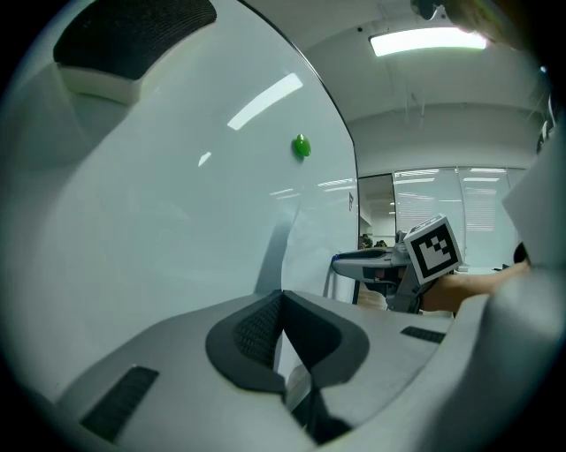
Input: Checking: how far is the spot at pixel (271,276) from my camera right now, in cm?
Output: Roughly 11.9 cm
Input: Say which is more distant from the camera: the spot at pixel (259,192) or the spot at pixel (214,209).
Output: The spot at pixel (259,192)
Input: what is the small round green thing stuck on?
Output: the whiteboard
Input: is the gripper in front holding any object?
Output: no, nothing visible in its jaws
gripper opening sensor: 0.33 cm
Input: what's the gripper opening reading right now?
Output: 0.33 cm
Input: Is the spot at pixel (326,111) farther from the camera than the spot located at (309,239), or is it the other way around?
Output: The spot at pixel (326,111)
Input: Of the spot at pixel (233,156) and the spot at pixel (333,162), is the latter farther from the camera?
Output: Yep
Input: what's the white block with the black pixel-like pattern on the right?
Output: a fiducial marker cube
